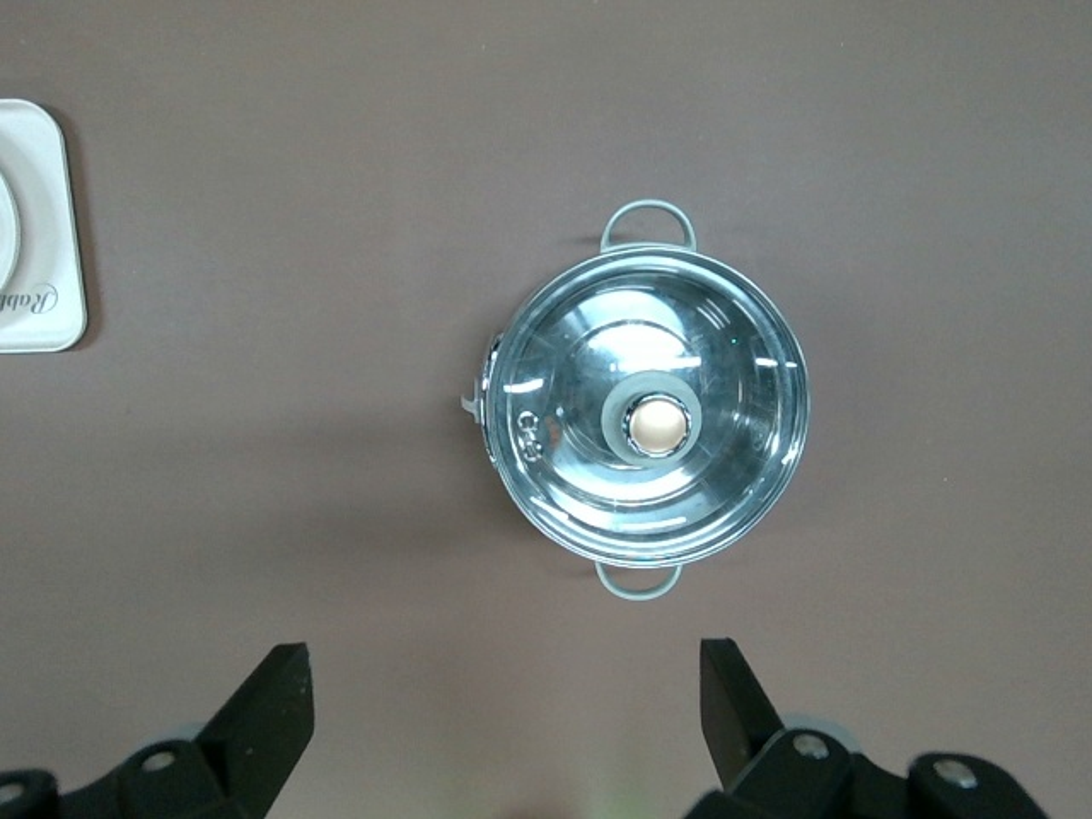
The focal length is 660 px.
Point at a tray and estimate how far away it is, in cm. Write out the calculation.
Pixel: (40, 231)
Opposite edges: (44, 110), (44, 352)
Span in pixels = 352 - 110 = 242 px
Actual span ≈ 21.5 cm
Distance from the camera = focal length · actual span / span in pixels = 660 · 21.5 / 242 = 58.6 cm
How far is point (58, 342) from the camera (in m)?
0.609
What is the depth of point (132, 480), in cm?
63.3
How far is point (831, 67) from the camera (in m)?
0.577
